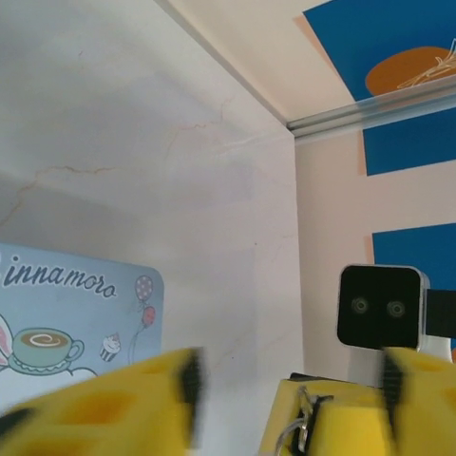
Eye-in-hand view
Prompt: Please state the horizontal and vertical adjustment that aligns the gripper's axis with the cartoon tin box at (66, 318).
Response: 12.0cm left / 6.0cm down

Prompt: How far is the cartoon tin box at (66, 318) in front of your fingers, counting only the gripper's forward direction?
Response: 9.1cm

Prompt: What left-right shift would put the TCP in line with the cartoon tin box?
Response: 12.0cm left

